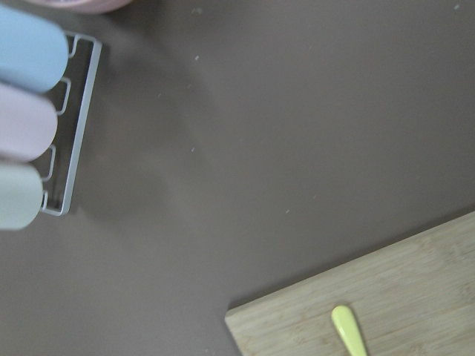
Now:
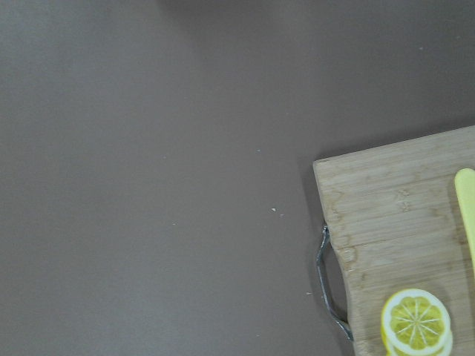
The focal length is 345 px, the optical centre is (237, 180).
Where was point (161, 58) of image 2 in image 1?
[100, 254]
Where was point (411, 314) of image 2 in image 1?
out of view
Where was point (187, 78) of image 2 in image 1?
[121, 265]
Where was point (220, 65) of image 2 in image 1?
[142, 251]
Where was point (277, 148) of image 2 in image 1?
[198, 305]
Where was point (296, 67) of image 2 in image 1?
[197, 243]
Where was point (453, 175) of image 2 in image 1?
[331, 311]
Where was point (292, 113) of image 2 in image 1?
[203, 277]
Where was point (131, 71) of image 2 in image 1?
[82, 267]
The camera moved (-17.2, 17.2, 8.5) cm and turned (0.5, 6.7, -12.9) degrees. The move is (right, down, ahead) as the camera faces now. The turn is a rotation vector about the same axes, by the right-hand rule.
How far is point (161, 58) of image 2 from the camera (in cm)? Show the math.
Match in image 1: (100, 254)
Lens distortion: small
Corrected for the turn = (100, 254) rotated by (-0.5, -6.7, 12.9) degrees = (36, 222)
Disparity in y = 222 - 58 = 164 px
Pixels from centre = 222 - 180 = 42 px
Depth = (focal length · move down - pixels from centre · move ahead) / disparity = (345 · 17.2 - 42 · 8.5) / 164 = (5934 - 357) / 164 = 5577 / 164 = 34.0 cm
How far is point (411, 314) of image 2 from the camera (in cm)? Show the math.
Match in image 1: out of view, so can't triangulate
Depth ≈ 30.9 cm
